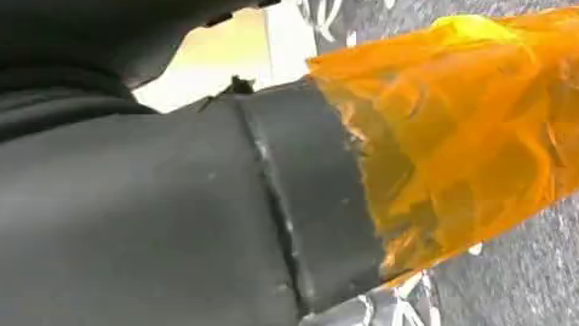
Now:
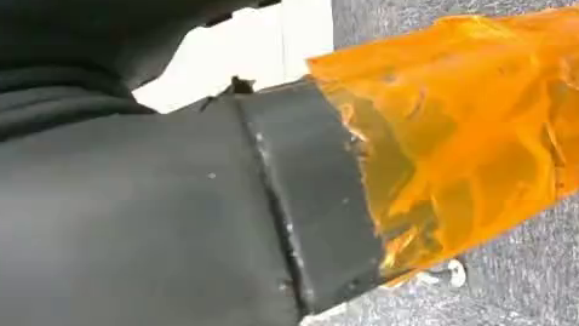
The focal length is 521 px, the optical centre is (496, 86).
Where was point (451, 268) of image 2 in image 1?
out of view
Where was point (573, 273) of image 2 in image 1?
out of view
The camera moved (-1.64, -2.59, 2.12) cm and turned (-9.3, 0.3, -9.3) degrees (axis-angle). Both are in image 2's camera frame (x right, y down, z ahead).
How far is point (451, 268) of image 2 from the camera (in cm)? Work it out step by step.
In image 1: out of view, so can't triangulate
Depth ~ 88.8 cm
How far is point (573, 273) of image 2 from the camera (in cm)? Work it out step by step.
In image 1: out of view, so can't triangulate
Depth ~ 69.3 cm
